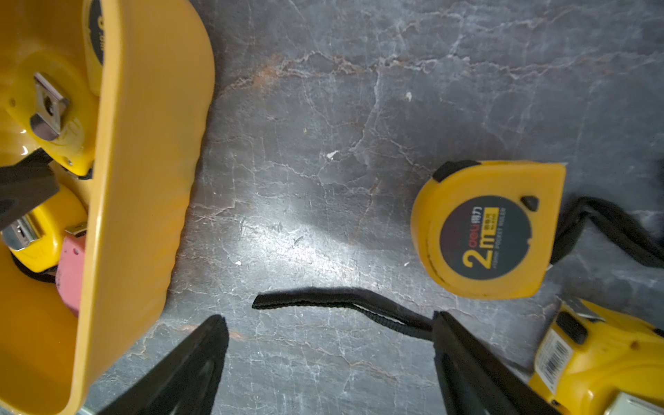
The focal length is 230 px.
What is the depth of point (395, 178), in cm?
12.7
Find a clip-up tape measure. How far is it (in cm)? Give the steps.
Position in the image: (487, 206)
Opposite edges: (480, 299), (490, 161)
Span in pixels = sqrt((490 - 480)**2 + (299 - 161)**2) = 138 px
Physical span ~ 5.7 cm
Distance from the camera = focal length * physical span / span in pixels = 230 * 5.7 / 138 = 9.5 cm
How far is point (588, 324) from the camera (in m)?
0.104
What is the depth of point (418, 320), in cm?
14.3
